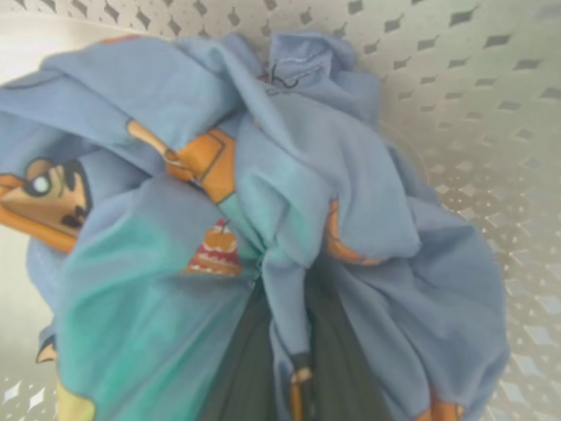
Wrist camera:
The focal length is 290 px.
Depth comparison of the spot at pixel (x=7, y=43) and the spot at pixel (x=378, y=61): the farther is the spot at pixel (x=7, y=43).
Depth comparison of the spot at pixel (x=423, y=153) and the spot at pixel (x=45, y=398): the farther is the spot at pixel (x=45, y=398).
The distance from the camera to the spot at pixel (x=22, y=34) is 0.119 m.
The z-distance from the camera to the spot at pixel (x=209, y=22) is 0.102 m.
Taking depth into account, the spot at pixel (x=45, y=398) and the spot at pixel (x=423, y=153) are 0.225 m apart.
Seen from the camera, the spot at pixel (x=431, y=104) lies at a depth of 0.105 m.
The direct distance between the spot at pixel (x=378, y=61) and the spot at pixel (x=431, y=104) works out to 0.027 m.
